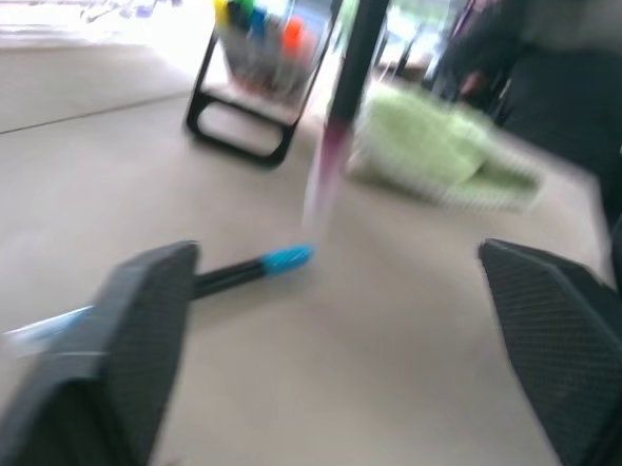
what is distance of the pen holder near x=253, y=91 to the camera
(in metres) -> 0.307 m, roughly.
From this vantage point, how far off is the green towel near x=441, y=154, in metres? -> The green towel near x=441, y=154 sits about 0.358 m away.
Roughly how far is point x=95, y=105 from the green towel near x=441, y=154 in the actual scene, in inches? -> My estimate is 11.0 in.
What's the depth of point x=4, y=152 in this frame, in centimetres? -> About 22.7 cm.
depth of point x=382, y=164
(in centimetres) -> Roughly 32.7 cm.
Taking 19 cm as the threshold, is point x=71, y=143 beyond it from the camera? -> Yes.
